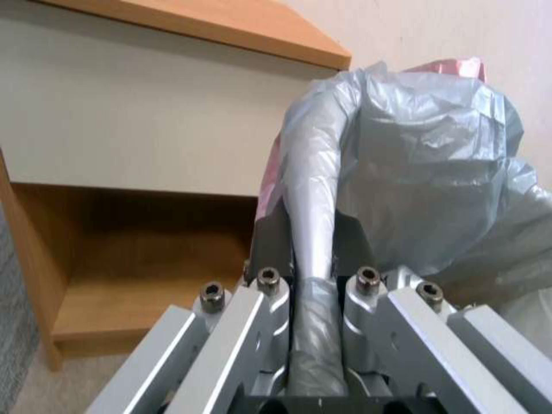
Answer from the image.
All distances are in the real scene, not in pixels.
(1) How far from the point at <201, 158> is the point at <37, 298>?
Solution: It comes to 28.0 centimeters.
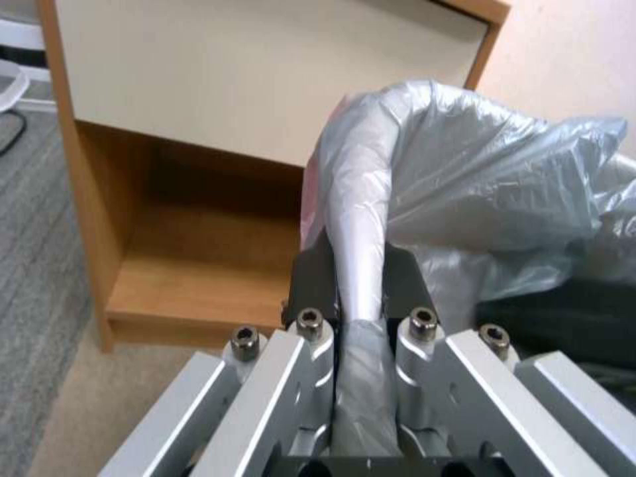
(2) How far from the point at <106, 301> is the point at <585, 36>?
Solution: It comes to 97.9 centimeters.
